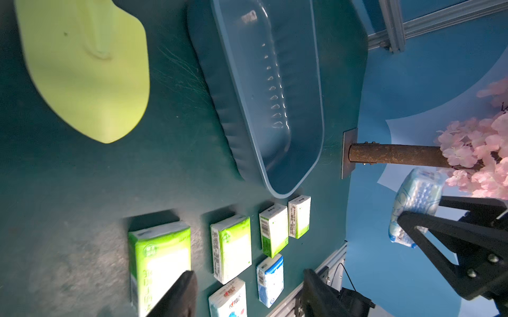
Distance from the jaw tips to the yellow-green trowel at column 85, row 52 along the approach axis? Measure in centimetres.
8.8 centimetres more.

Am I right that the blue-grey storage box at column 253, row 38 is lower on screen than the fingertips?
No.

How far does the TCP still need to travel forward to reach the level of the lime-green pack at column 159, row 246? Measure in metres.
About 0.056 metres along the axis.

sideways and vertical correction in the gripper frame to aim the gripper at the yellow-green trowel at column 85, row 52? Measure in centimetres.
To center the yellow-green trowel at column 85, row 52 on the tool axis, the gripper moves 11.9 centimetres left and 10.1 centimetres up.

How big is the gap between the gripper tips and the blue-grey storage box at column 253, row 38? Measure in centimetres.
About 26.0 centimetres.

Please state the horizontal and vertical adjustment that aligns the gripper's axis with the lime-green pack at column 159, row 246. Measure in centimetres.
Aligning the claw with the lime-green pack at column 159, row 246 in the end effector's frame takes 8.5 centimetres left and 4.7 centimetres down.

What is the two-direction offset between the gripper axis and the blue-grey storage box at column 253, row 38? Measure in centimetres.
In gripper coordinates, pointing the fingers straight at the blue-grey storage box at column 253, row 38 calls for a shift of 0.3 centimetres right and 12.7 centimetres up.

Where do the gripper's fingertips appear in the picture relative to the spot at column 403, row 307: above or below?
The gripper's fingertips appear above the spot at column 403, row 307 in the picture.

